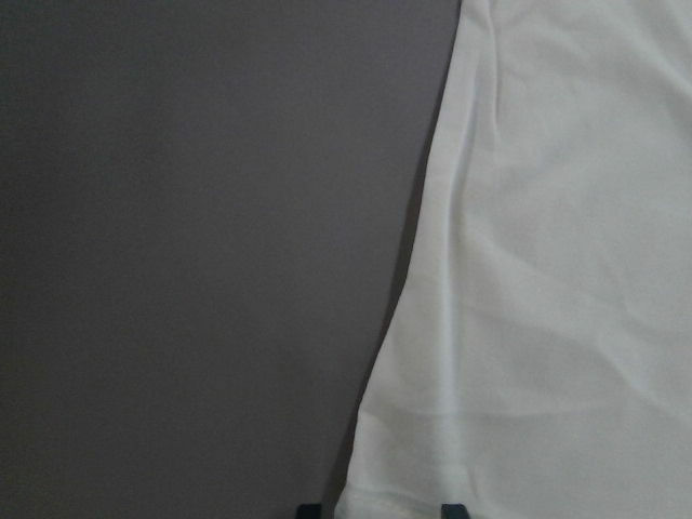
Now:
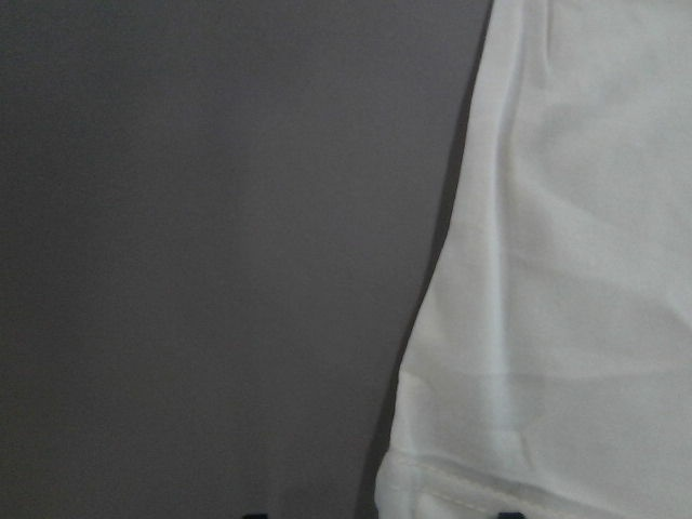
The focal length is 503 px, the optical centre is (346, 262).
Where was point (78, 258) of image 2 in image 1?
[42, 303]
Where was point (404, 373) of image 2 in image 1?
[363, 413]
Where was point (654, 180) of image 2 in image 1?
[588, 236]
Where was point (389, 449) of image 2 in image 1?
[346, 485]
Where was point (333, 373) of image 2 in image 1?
[296, 414]
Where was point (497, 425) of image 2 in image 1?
[448, 461]
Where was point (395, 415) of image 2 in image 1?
[353, 453]
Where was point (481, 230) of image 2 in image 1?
[435, 281]
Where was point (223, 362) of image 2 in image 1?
[188, 405]
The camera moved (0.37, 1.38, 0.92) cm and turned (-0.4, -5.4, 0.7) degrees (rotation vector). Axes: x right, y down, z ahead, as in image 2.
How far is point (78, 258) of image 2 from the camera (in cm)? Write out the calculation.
Match in image 1: (42, 303)
Lens distortion: small
Corrected for the turn = (42, 303) rotated by (0.4, 5.4, -0.7) degrees = (104, 301)
Parallax in y = 301 - 258 = 43 px
Pixels from centre = 301 - 262 = 39 px
Depth = (focal length * move down - pixels from centre * move ahead) / parallax = (503 * 1.38 - 39 * 0.92) / 43 = (694.14 - 35.88) / 43 = 658.26 / 43 = 15.3 cm
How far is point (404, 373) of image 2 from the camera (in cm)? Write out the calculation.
Match in image 1: (363, 413)
Lens distortion: small
Corrected for the turn = (363, 413) rotated by (0.4, 5.4, -0.7) degrees = (413, 410)
Parallax in y = 410 - 373 = 37 px
Pixels from centre = 410 - 262 = 148 px
Depth = (focal length * move down - pixels from centre * move ahead) / parallax = (503 * 1.38 - 148 * 0.92) / 37 = (694.14 - 136.16) / 37 = 557.98 / 37 = 15.1 cm
